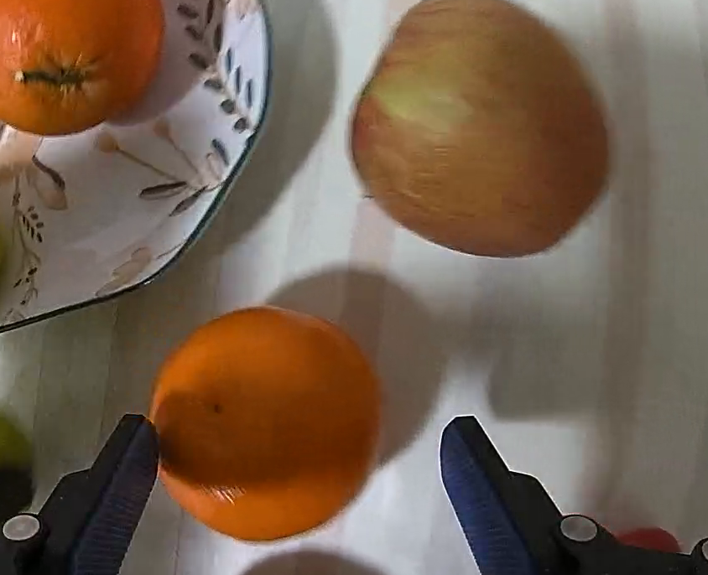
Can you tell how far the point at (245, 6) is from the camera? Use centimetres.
~15.3cm.
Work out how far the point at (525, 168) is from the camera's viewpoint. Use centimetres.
~10.2cm.
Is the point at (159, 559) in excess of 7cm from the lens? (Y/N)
Y.
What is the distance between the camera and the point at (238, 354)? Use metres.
~0.117m.
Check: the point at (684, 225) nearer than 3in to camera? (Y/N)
N.
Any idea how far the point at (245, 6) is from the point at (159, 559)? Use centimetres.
~19.8cm.
